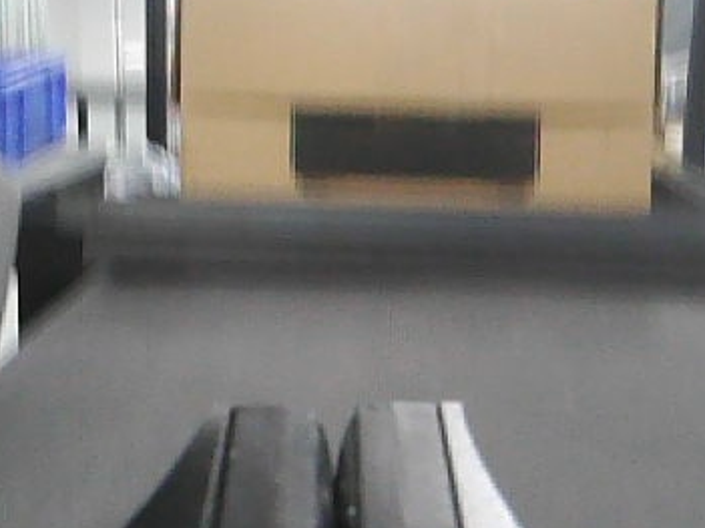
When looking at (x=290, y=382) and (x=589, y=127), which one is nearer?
(x=290, y=382)

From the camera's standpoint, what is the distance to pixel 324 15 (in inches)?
35.85

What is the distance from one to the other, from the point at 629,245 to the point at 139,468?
0.54 metres

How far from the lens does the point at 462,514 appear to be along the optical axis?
90mm

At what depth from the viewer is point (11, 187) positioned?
1.11 m

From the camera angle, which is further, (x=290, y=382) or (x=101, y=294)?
(x=101, y=294)

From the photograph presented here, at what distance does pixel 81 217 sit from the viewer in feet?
3.00

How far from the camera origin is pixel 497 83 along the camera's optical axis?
922 mm

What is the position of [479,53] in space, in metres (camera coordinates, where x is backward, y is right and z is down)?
(-0.917, 0.118, -0.197)

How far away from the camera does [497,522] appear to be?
3.57 inches

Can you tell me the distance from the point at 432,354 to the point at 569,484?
0.21 metres

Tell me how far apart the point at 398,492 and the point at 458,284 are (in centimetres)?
84.9

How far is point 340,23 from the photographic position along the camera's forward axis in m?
0.91

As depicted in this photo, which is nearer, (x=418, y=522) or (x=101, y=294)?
(x=418, y=522)

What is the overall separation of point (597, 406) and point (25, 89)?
1.13m

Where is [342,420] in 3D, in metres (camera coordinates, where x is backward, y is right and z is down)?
(-0.660, -0.007, 0.102)

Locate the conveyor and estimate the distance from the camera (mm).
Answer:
[699,414], 666 mm

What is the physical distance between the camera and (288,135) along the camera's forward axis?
3.046 ft
